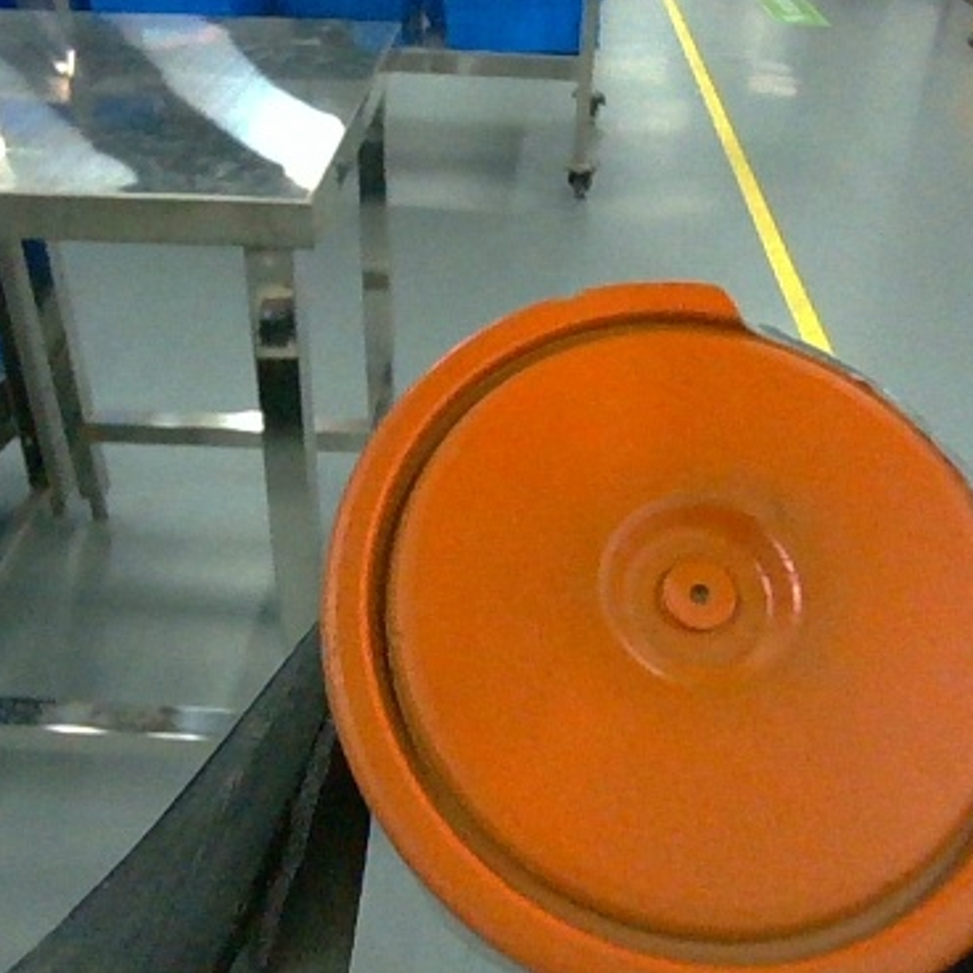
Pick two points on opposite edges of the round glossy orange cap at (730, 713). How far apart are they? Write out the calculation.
True size ~ 4.7 cm
Endpoints: (410, 393), (965, 948)
Size in the image = sqrt((965 - 410)**2 + (948 - 393)**2) = 785 px
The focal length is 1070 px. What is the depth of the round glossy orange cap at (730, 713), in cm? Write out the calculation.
Depth = focal length * true size / size in the image = 1070 * 4.7 / 785 = 6.4 cm
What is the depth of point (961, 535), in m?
0.067
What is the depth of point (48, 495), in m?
1.626
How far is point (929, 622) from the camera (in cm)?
6.7
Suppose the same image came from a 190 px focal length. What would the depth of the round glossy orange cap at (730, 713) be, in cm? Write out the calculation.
Depth = focal length * true size / size in the image = 190 * 4.7 / 785 = 1.1 cm
